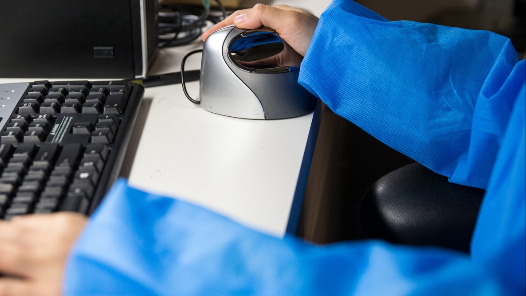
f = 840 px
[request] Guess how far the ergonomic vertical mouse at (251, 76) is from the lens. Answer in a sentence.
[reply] The ergonomic vertical mouse at (251, 76) sits 28.8 inches from the camera.
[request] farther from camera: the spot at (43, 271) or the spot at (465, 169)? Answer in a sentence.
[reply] Comparing how far the spot at (43, 271) and the spot at (465, 169) are from the camera, the farther is the spot at (465, 169).
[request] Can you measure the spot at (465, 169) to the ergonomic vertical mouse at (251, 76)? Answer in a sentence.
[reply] A string stretched from the spot at (465, 169) to the ergonomic vertical mouse at (251, 76) would measure 8.1 inches.
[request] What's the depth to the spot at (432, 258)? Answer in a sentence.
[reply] The camera is separated from the spot at (432, 258) by 19.7 inches.
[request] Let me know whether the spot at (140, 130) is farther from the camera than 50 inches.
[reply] No
